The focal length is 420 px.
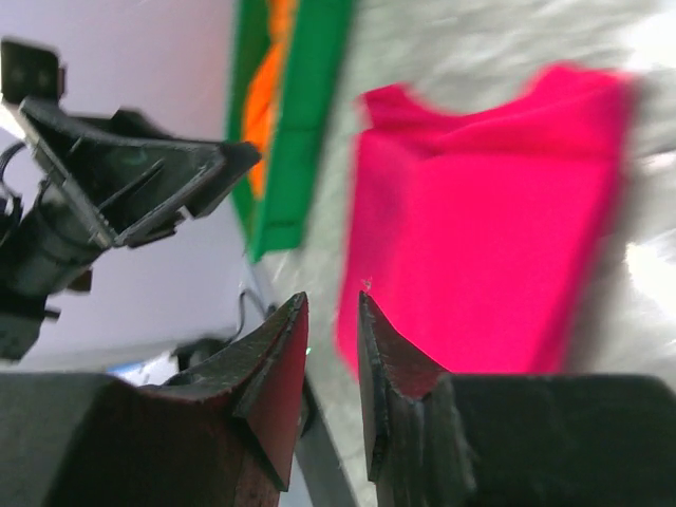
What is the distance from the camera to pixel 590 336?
0.197 metres

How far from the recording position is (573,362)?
0.675 feet

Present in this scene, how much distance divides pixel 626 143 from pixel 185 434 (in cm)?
20.3

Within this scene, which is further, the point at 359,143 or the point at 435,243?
the point at 359,143

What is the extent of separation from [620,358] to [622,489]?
19.1 centimetres

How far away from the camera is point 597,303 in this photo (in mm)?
194

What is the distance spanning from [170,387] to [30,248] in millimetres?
294

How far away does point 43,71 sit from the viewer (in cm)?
28.1

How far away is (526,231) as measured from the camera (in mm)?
200

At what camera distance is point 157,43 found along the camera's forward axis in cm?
55.2

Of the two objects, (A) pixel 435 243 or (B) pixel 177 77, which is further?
(B) pixel 177 77

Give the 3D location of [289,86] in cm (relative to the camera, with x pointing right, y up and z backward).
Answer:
(-5.6, 16.2, -40.5)

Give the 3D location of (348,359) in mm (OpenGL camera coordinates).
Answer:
(1, -100, -384)

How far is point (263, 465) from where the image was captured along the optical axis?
8.1 cm

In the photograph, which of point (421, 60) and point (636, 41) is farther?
point (421, 60)

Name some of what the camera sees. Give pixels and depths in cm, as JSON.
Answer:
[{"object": "shirt", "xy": [486, 243], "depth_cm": 22.0}]

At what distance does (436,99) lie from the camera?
0.292m

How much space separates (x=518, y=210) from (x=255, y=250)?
376 mm
